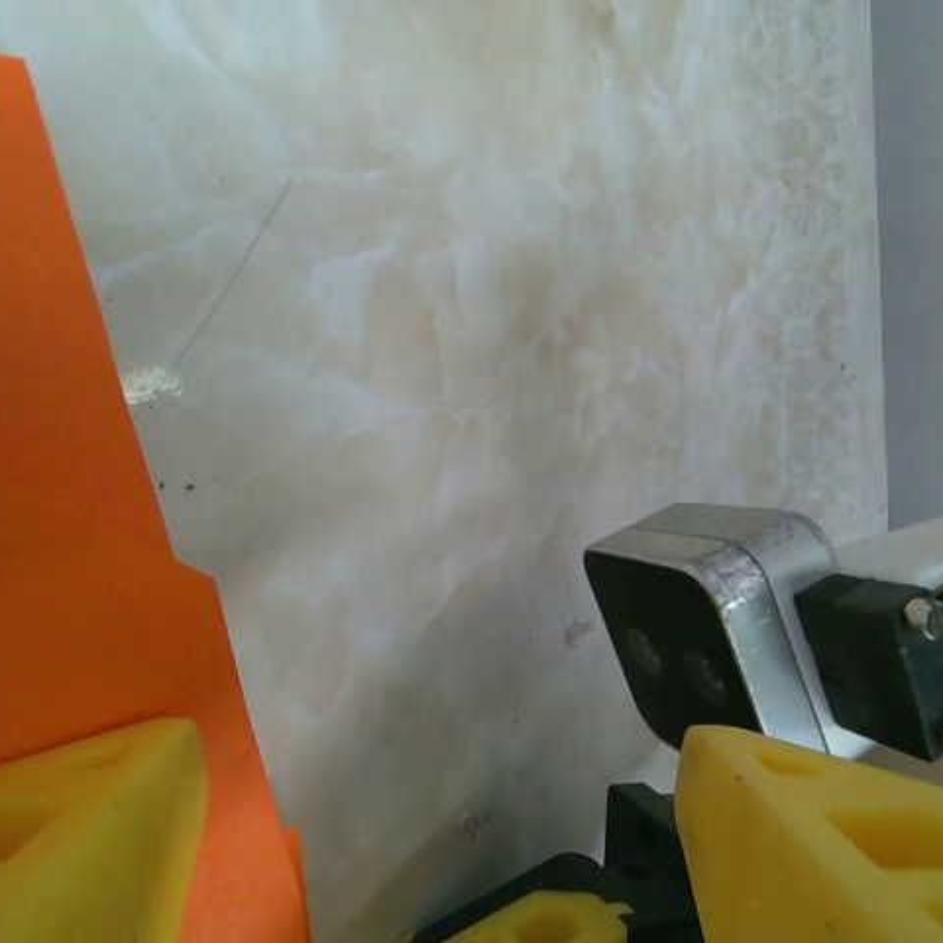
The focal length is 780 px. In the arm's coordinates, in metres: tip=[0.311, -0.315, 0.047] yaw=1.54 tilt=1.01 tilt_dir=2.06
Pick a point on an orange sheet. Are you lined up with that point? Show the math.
Orange sheet: pixel (12, 613)
Going straight down, the gripper lands at: (261, 709)
Offset right in the image ≈ -0.039 m
Offset up in the image ≈ 0.021 m
Image right, in the arm's axes = (cos(yaw), sin(yaw)) = (cos(1.54), sin(1.54)) = (0.031, 1.000)
Image up, in the arm's axes = (-sin(yaw), cos(yaw)) = (-1.000, 0.031)
Move = offset right × image right + offset up × image up = -0.039 × (0.031, 1.000) + 0.021 × (-1.000, 0.031) = (-0.022, -0.038) m
Goal = tip + move = (0.311, -0.315) + (-0.022, -0.038) = (0.289, -0.353) m
Distance to move = √((-0.022)² + (-0.038)²) = 0.044 m
Lined up (within 0.02 m)? 0.044 ≥ 0.02, so no
